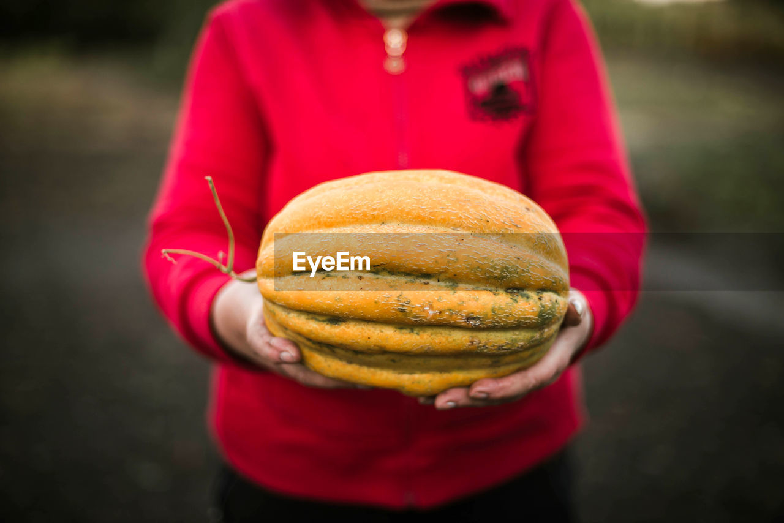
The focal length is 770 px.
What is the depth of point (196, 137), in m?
0.83
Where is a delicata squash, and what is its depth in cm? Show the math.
Position in the image: (411, 279)
Endpoints: (167, 251), (565, 285)
Size in pixels = sqrt((565 - 167)**2 + (285 - 251)**2) = 399 px
Actual size ~ 34.4 cm
Depth = focal length * actual size / size in pixels = 770 * 34.4 / 399 = 66.4 cm
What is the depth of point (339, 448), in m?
0.83
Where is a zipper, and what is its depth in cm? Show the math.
Position in the image: (403, 161)
Endpoints: (395, 28), (411, 506)
Size in pixels = sqrt((411 - 395)**2 + (506 - 28)**2) = 478 px
Actual size ~ 51.9 cm
Depth = focal length * actual size / size in pixels = 770 * 51.9 / 478 = 83.6 cm
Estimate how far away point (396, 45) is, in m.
0.84
